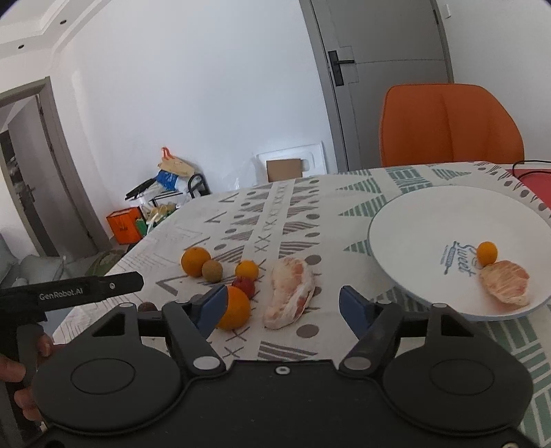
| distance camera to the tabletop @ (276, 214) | 39.7 centimeters |
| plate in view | Yes |
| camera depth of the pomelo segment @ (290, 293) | 22.5 centimeters |
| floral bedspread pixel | Can't see any floral bedspread |
